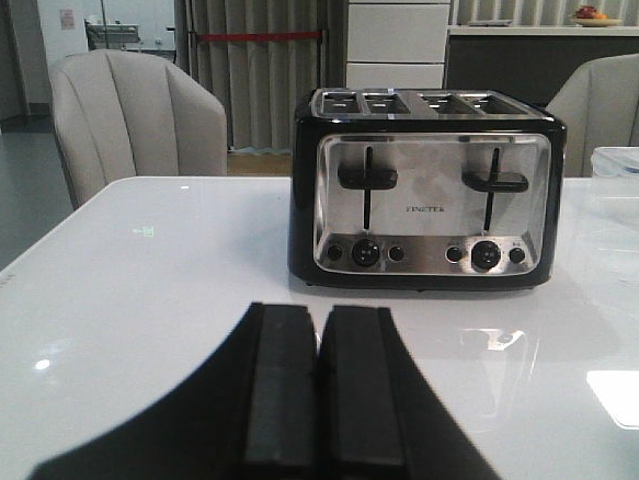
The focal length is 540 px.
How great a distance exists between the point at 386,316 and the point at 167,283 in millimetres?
487

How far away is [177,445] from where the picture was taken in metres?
0.070

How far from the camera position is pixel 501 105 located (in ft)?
1.917

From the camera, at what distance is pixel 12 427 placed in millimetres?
371

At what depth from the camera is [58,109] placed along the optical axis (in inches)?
52.63

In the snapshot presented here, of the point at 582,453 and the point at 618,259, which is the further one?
the point at 618,259

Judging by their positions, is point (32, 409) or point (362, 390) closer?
point (362, 390)

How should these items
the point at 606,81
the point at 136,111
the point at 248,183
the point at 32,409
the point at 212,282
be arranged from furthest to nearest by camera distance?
the point at 606,81
the point at 136,111
the point at 248,183
the point at 212,282
the point at 32,409

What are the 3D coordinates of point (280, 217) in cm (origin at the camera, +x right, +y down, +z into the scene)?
(-5.5, -3.1, 74.4)

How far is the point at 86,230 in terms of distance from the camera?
0.700 meters

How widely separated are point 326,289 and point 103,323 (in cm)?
21.2

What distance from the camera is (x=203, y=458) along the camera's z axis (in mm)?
67

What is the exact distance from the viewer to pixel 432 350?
0.455m

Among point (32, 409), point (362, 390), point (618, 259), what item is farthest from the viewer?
point (618, 259)

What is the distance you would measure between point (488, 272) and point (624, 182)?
0.345 metres

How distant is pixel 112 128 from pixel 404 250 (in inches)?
46.09

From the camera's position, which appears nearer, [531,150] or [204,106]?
[531,150]

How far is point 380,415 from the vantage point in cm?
8.1

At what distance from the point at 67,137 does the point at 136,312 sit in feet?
3.261

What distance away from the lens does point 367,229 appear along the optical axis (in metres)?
0.519

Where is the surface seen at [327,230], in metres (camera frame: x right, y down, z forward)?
(0.007, -0.009, 0.520)

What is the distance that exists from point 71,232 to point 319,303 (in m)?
0.363

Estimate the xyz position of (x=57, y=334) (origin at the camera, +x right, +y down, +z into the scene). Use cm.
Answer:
(-22.8, 8.2, 47.6)
